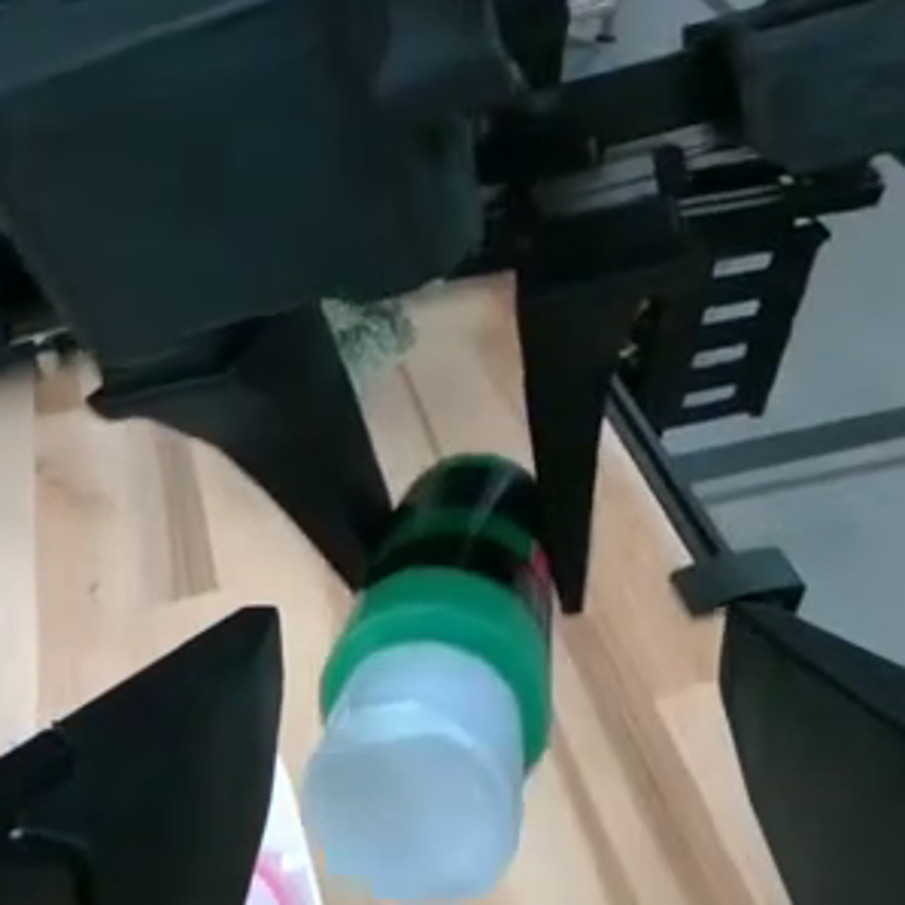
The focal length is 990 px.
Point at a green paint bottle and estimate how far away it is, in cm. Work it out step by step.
Location: (438, 660)
Endpoints: (331, 659), (547, 696)
Span in the image = √((547 − 331)² + (696 − 659)²) = 219 px
Actual span ≈ 3.0 cm
Depth = focal length × actual span / span in the image = 990 × 3.0 / 219 = 13.6 cm
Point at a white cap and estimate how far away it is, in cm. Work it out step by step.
Location: (411, 791)
Endpoints: (414, 645), (414, 900)
Span in the image = 900 − 645 = 255 px
Actual span ≈ 3.1 cm
Depth = focal length × actual span / span in the image = 990 × 3.1 / 255 = 12.0 cm
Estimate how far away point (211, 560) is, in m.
0.499
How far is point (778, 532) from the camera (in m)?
1.577
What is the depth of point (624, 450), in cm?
54.7
